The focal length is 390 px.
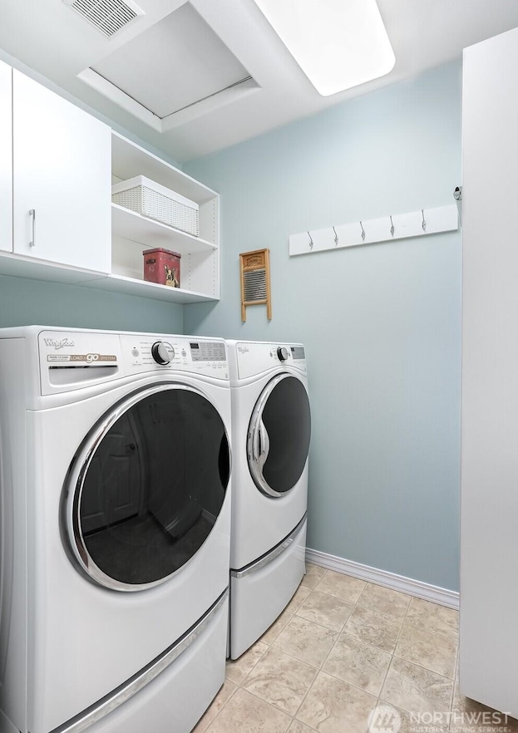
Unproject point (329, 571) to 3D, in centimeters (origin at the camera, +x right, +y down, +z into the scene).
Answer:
(40, 115, 217)

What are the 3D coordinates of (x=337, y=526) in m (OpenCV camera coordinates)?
(0.44, 0.90, 2.17)

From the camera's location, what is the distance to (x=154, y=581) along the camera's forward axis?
107cm

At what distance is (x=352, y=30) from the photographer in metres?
1.58

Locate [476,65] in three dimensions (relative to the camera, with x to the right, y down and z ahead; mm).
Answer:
(671, -928, 1201)

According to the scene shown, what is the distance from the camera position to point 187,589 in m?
1.20

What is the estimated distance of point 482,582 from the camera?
1.20 meters

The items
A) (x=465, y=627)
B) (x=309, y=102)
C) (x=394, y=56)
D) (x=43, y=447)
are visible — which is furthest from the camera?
(x=309, y=102)

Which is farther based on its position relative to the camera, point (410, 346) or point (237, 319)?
point (237, 319)

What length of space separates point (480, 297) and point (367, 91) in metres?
1.49

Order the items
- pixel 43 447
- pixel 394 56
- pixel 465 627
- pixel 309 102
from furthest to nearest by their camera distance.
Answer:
1. pixel 309 102
2. pixel 394 56
3. pixel 465 627
4. pixel 43 447

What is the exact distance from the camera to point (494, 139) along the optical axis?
117 cm

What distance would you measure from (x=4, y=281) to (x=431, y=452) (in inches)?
85.5

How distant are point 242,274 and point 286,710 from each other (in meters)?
2.12

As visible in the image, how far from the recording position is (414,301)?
1949 mm

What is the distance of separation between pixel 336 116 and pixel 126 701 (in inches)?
104

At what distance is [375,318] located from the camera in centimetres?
206

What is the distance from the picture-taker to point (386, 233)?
2.00m

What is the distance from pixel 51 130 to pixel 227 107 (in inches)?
40.2

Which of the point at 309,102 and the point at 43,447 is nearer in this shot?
the point at 43,447

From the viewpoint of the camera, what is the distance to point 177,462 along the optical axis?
1132 mm

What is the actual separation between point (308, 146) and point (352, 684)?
257cm
